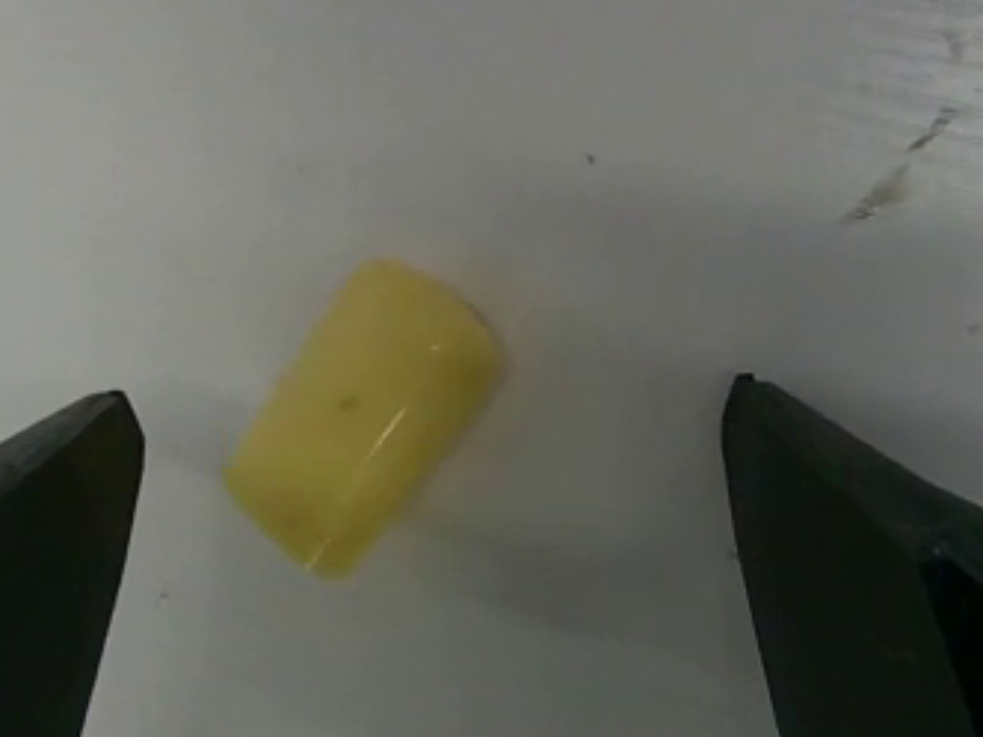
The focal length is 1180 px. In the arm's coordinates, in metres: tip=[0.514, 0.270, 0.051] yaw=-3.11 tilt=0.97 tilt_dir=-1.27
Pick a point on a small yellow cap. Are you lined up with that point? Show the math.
Small yellow cap: pixel (365, 412)
Where the gripper would land if lowered straight down: (446, 411)
Offset right in the image ~ -0.010 m
Offset up in the image ~ 0.000 m
Image right, in the arm's axes = (cos(yaw), sin(yaw)) = (cos(-3.11), sin(-3.11)) = (-1.000, -0.032)
Image up, in the arm's axes = (-sin(yaw), cos(yaw)) = (0.032, -1.000)
Move = offset right * image right + offset up * image up = -0.010 * (-1.000, -0.032) + 0.000 * (0.032, -1.000) = (0.010, 0.000) m
Target = tip + move = (0.514, 0.270) + (0.010, 0.000) = (0.524, 0.270) m
Distance to move = sqrt(0.010**2 + 0.000**2) = 0.010 m
Lined up (within 0.02 m)? 0.010 < 0.02, so yes
